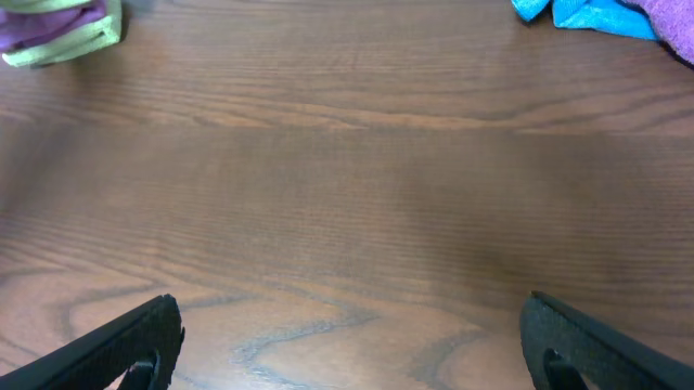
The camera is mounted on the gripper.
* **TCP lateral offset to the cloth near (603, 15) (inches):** 10.2 to the right
